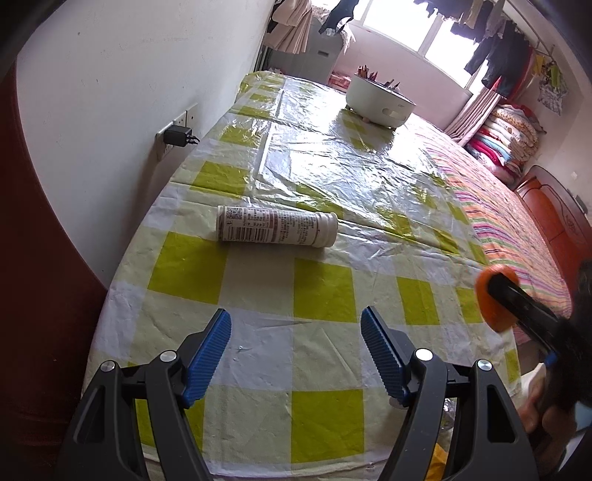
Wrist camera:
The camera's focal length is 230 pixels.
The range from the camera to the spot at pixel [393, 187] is 344mm.
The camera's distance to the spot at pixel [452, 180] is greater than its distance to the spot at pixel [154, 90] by 242mm.
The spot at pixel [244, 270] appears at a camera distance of 174mm.
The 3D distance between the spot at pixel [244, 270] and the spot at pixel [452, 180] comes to 682mm.
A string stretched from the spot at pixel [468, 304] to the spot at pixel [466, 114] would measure 2970mm.
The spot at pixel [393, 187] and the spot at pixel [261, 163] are 220mm apart.
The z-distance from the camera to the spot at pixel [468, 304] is 238mm.
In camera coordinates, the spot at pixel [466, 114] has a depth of 1805mm.
